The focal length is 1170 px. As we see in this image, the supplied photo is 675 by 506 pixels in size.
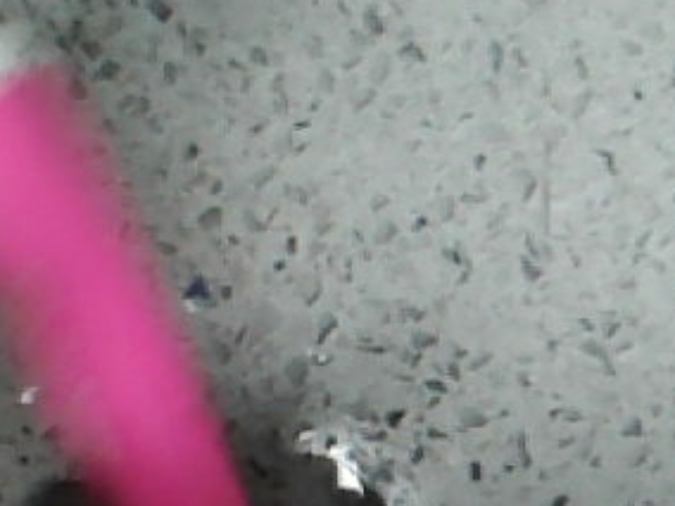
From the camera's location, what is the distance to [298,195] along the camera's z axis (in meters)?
0.127

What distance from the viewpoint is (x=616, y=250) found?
0.135 metres

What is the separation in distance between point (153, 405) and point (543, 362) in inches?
1.83

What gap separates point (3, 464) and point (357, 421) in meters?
0.038

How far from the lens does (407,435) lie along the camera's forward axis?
12.9 centimetres

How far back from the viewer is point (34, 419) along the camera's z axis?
118 mm

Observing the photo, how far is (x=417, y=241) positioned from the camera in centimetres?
13.0

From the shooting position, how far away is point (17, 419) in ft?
0.386

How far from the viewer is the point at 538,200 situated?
0.436ft

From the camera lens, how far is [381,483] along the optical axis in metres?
0.128

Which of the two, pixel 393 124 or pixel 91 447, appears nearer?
pixel 91 447

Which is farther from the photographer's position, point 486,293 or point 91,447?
point 486,293

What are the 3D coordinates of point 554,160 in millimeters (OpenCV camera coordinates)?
(24, -10, 134)

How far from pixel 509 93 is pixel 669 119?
0.061 ft

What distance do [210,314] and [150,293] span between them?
1.3 cm

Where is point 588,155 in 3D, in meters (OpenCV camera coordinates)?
(0.028, -0.011, 0.134)

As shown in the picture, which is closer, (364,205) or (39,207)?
(39,207)

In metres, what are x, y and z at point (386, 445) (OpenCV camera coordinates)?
(0.005, 0.021, 0.128)

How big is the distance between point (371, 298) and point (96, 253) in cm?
3.4

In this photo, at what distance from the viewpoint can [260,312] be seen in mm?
126

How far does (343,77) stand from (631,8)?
34mm
